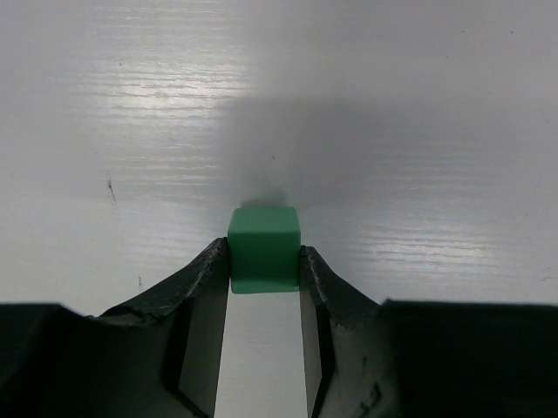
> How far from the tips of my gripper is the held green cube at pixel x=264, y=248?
0.8 cm
